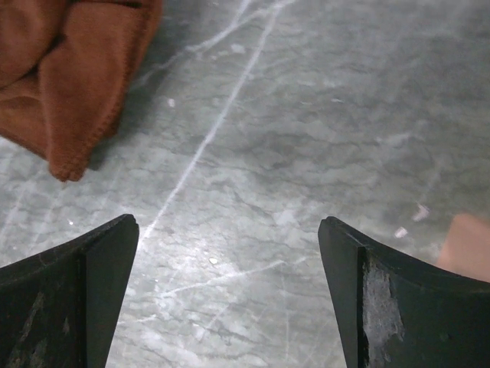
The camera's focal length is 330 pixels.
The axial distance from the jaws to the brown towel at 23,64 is 0.109 m.
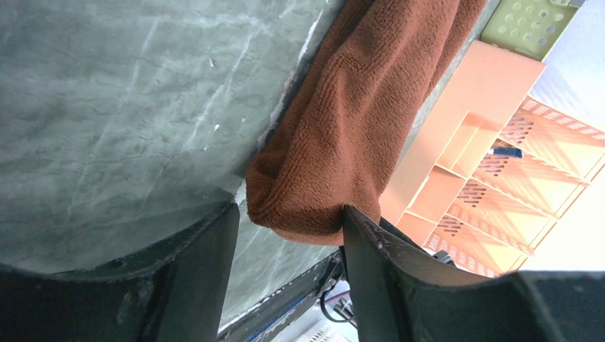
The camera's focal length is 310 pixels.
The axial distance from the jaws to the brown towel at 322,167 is 0.007 m.
